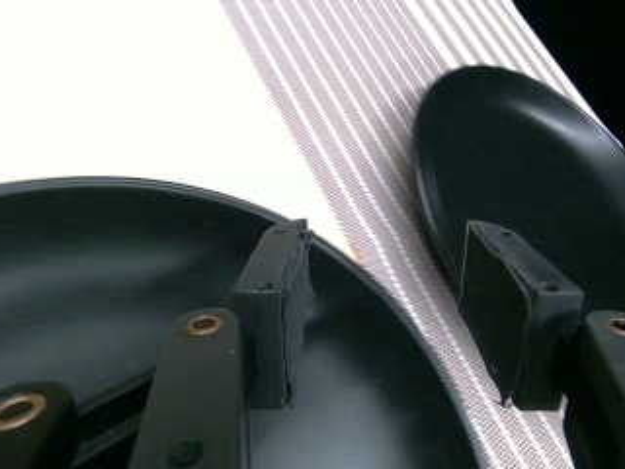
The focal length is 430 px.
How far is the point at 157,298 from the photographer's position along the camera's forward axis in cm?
14.6

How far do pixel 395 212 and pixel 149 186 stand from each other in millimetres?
126

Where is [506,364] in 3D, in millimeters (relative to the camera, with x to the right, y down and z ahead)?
(37, 25, 78)

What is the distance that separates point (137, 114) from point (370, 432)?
16.4cm

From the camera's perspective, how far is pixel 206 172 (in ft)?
0.632

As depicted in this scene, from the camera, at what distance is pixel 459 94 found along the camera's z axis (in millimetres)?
259

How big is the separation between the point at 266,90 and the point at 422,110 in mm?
85

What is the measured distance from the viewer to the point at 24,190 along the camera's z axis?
126mm

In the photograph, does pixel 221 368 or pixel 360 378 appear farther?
pixel 360 378

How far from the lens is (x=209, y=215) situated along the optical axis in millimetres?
146

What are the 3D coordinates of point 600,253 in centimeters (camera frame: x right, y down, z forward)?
(18.2, 1.2, 25.0)

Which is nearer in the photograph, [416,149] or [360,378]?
[360,378]

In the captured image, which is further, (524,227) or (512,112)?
(512,112)

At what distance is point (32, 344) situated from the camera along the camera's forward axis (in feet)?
0.428

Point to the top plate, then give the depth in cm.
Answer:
[84, 284], 13.9 cm

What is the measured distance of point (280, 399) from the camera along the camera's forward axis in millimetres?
77

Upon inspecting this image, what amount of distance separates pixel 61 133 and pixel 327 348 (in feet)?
0.445

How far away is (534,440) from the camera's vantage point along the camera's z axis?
18.9cm
